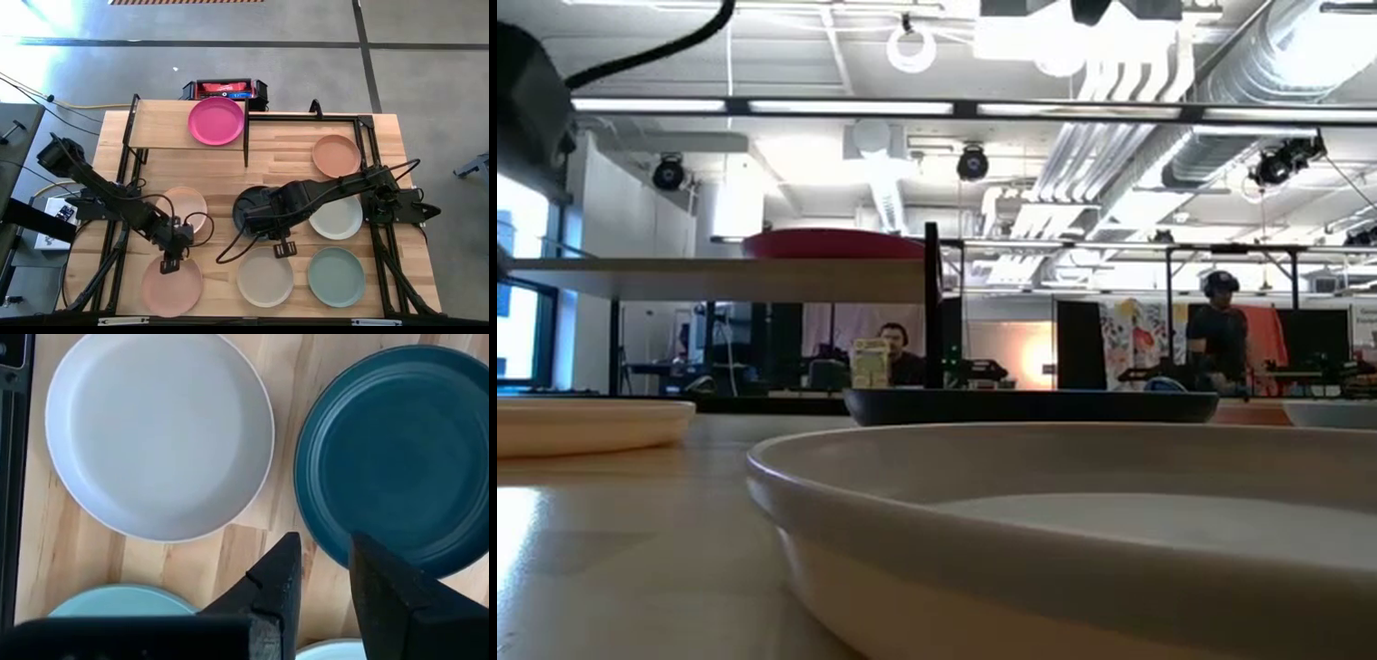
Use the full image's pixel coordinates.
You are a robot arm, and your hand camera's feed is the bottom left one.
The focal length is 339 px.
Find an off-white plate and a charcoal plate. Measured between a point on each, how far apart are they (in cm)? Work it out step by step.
Off-white plate: pixel (158, 425), depth ≈ 29.2 cm
Charcoal plate: pixel (412, 457), depth ≈ 29.9 cm
Gap across the image ≈ 22.5 cm
Depth gap = 29.9 - 29.2 = 0.7 cm
Total distance = √(gap across the image² + depth gap²) = √(22.5² + 0.7²) = 22.5 cm
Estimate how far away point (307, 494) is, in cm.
28.9
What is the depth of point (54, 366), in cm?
28.3
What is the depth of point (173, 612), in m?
0.315
